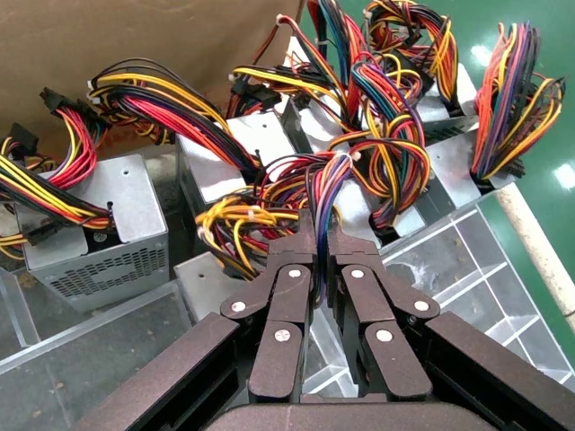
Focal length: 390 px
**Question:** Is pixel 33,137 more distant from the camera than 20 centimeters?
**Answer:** Yes

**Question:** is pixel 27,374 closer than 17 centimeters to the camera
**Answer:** No

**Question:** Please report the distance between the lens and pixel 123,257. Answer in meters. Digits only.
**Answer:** 0.278

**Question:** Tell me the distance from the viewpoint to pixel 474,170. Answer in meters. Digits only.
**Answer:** 0.356

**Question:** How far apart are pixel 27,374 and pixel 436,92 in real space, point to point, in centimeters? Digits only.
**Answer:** 45.9

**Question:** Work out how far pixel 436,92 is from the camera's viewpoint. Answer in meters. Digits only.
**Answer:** 0.378

